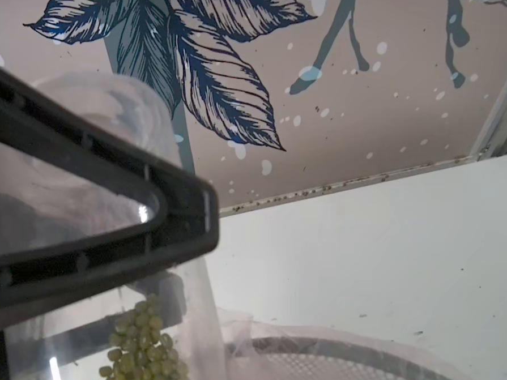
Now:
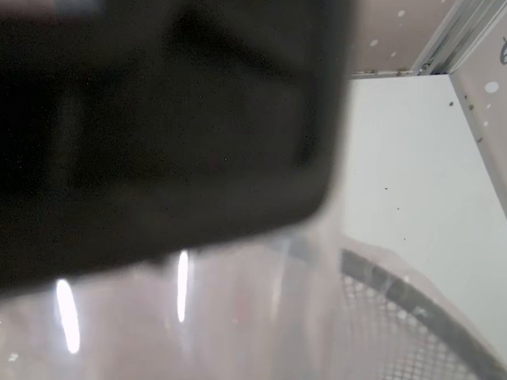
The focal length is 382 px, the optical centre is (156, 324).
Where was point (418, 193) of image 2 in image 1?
[500, 269]
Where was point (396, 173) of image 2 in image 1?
[471, 253]
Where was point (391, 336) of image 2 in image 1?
out of view
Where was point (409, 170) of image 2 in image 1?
[486, 249]
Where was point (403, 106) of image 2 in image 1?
[466, 191]
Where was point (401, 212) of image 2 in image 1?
[484, 290]
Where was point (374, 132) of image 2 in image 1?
[439, 219]
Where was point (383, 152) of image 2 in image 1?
[453, 236]
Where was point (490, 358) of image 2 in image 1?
out of view
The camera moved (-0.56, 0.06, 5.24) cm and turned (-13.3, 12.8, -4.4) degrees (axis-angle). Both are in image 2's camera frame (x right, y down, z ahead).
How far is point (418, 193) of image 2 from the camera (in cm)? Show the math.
Same point in image 1: (500, 269)
Lens distortion: small, but non-square pixels can throw off triangulation
Depth ≈ 46.7 cm
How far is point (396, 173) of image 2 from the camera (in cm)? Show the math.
Same point in image 1: (471, 253)
Lens distortion: small, but non-square pixels can throw off triangulation
Depth ≈ 47.4 cm
